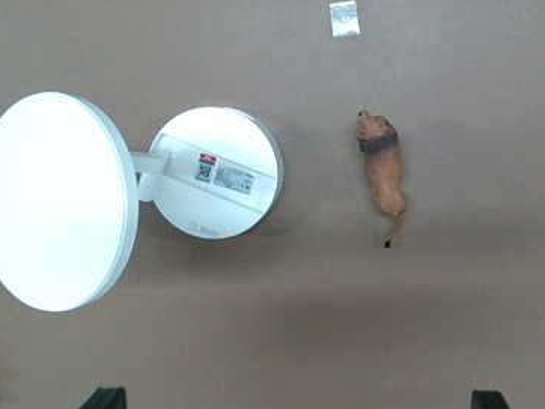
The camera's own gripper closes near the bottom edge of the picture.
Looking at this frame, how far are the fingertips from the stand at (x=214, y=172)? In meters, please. 0.376m
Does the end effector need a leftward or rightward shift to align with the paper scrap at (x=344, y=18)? right
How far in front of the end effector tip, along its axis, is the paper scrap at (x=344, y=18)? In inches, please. 14.8in
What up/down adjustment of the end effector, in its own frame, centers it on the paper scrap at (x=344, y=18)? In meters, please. up: 0.177m
